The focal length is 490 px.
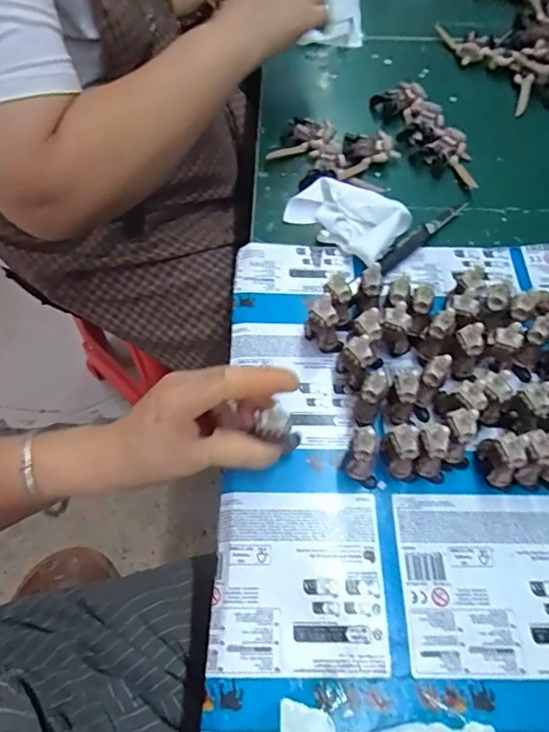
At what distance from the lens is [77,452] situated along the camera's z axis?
32.0cm

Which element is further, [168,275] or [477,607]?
[168,275]

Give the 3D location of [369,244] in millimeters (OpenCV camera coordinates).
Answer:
(84, -107, 427)

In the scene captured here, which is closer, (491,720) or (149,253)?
(491,720)

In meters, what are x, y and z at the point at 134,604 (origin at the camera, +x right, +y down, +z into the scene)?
(-0.116, 0.198, 0.404)

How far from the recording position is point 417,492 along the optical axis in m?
0.345

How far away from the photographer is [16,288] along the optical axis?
1366 mm

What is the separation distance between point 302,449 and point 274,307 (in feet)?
0.422

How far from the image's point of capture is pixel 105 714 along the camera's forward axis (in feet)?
1.104

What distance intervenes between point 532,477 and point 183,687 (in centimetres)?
30.9

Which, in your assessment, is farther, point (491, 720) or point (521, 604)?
point (521, 604)

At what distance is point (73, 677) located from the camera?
35.1 centimetres

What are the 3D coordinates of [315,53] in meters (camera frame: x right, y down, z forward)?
(0.051, -0.384, 0.599)

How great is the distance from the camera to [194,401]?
30.6cm

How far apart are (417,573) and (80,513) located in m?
0.897

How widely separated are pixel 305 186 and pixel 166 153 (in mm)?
134

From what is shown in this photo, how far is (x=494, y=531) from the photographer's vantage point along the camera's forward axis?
33.2 cm

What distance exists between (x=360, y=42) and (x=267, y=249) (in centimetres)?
36.0

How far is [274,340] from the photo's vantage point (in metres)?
0.401

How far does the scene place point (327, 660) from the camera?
0.294 meters

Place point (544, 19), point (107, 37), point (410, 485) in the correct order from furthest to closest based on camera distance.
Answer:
point (544, 19) > point (107, 37) > point (410, 485)

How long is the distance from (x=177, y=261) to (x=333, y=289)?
29.7 centimetres

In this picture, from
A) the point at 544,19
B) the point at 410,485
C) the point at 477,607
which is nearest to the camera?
the point at 477,607
